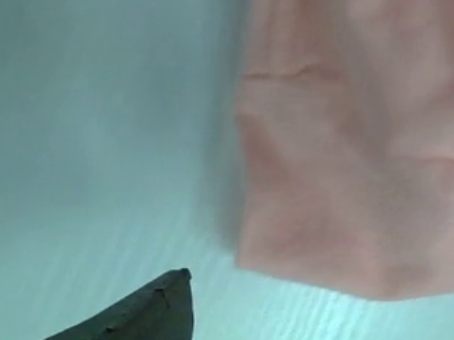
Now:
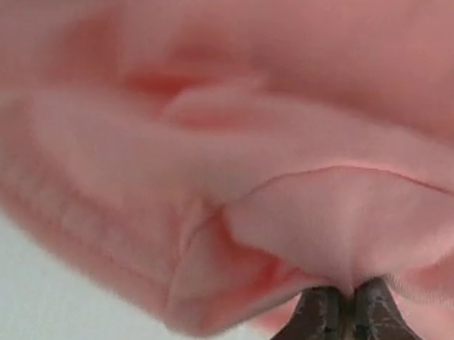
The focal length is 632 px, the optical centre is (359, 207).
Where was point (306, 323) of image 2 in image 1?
on the gripper
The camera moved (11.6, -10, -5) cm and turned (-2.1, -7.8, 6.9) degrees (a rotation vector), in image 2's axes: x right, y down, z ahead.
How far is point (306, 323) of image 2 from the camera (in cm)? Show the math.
Same point in image 1: it moves with the camera, so can't triangulate
Depth ≈ 10.7 cm
